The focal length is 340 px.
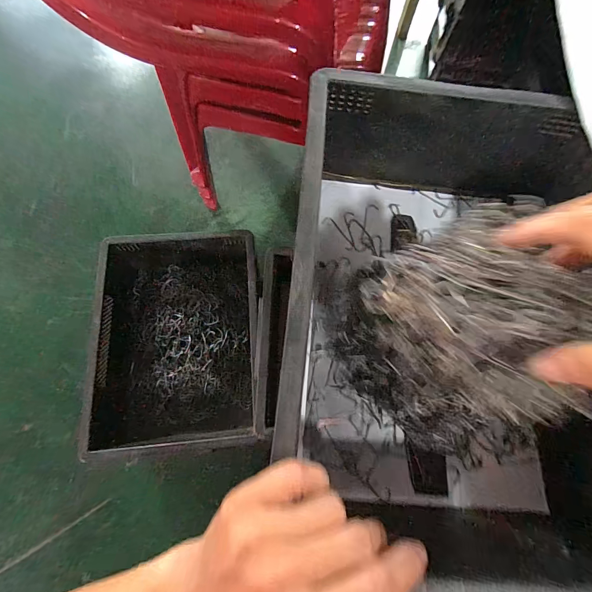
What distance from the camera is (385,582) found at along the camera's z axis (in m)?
0.147

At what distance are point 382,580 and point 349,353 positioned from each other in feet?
0.576

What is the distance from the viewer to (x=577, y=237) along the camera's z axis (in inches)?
5.73

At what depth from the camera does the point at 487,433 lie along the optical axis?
11.44 inches

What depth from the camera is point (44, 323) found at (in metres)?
0.810

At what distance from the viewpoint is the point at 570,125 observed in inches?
10.35

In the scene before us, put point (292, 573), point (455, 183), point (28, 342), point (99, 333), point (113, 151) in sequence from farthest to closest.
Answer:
point (113, 151), point (28, 342), point (99, 333), point (455, 183), point (292, 573)

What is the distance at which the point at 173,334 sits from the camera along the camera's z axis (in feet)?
1.900

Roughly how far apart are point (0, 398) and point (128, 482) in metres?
0.332

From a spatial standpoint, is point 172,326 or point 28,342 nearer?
point 172,326

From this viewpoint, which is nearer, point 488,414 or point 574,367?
point 574,367

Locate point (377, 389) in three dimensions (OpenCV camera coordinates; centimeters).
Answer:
(7.3, 8.2, 29.9)

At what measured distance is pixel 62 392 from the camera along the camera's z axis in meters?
0.718

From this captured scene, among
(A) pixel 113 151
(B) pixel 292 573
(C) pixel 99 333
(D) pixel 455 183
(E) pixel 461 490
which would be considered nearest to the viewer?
(B) pixel 292 573

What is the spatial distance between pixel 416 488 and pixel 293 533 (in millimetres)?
166

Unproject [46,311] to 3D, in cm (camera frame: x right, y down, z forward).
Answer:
(-59.2, 3.5, 82.6)

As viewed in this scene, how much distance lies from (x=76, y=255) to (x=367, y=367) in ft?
2.831

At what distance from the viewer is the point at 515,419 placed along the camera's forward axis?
0.293 meters

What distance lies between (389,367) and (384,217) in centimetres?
15.3

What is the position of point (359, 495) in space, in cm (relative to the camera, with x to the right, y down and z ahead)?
(5.1, 15.8, 27.3)

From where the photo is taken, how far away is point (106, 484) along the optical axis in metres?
0.704

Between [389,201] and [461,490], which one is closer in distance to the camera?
[461,490]

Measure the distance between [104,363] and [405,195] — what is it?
49.3 centimetres
